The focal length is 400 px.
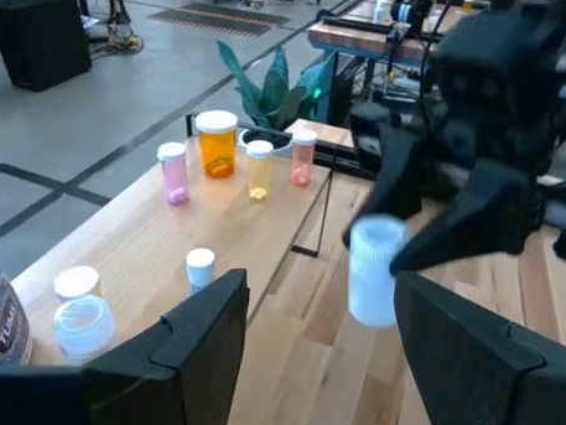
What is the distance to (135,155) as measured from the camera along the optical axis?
2423 mm

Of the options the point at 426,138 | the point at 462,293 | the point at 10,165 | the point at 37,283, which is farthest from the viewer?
the point at 10,165

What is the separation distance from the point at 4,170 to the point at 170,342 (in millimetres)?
2641

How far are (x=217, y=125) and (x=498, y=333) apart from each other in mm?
408

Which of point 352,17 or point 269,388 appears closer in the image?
point 269,388

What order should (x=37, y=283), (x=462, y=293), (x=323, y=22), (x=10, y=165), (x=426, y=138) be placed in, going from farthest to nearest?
(x=10, y=165)
(x=323, y=22)
(x=462, y=293)
(x=37, y=283)
(x=426, y=138)

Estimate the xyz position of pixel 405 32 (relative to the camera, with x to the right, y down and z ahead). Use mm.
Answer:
(494, -721, 1606)

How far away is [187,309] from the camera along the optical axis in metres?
0.080

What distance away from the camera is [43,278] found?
1.114 feet

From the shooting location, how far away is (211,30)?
4.608 m

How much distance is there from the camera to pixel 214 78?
3477 mm

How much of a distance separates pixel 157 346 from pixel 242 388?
0.398m

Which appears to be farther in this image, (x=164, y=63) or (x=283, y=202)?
(x=164, y=63)

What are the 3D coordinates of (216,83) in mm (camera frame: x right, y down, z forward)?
(-555, -1073, 3378)

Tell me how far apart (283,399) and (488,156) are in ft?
1.039

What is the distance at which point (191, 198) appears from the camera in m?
0.441

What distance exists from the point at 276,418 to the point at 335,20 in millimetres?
1803

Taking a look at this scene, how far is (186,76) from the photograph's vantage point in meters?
3.483

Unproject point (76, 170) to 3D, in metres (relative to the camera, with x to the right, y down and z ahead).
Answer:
(-1.153, -0.234, 2.261)

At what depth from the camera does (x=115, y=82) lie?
3.281 meters

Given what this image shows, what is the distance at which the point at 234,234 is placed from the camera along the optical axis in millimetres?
397

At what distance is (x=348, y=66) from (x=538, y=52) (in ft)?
6.766

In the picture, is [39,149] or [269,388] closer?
[269,388]
